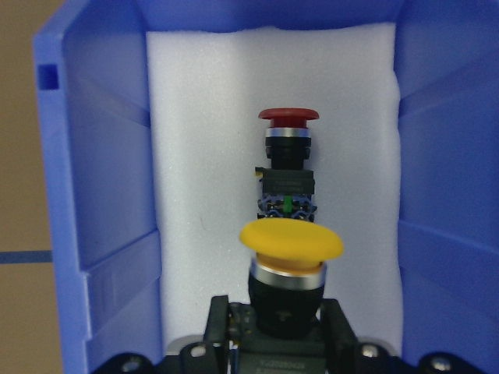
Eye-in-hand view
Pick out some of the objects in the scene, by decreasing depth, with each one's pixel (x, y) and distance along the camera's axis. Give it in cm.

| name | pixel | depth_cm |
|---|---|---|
| white foam sheet | [209, 91] | 25.2 |
| blue plastic bin | [90, 55] | 17.2 |

